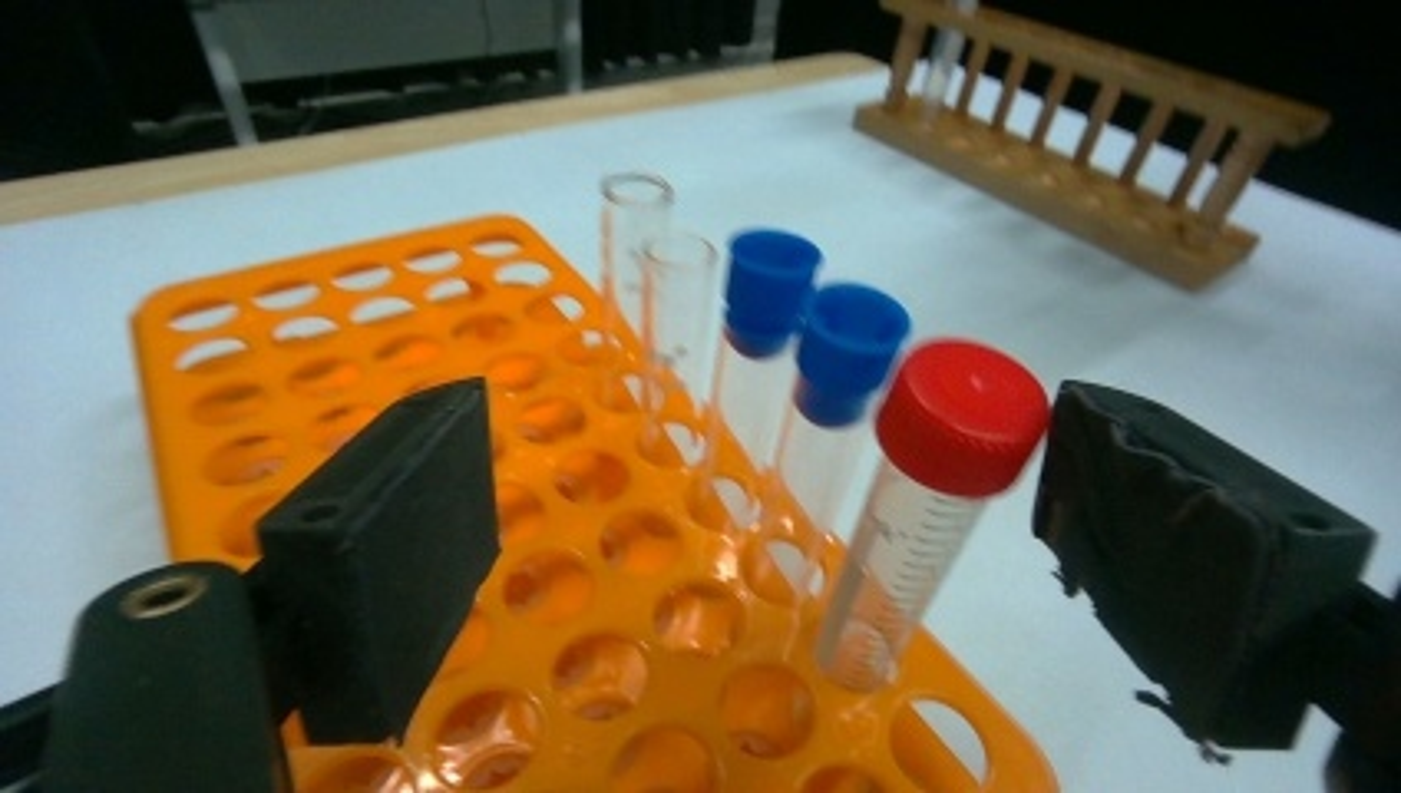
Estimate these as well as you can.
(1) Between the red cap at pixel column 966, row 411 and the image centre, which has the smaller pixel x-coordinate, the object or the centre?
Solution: The centre
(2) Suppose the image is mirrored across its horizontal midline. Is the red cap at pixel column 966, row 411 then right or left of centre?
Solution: Right
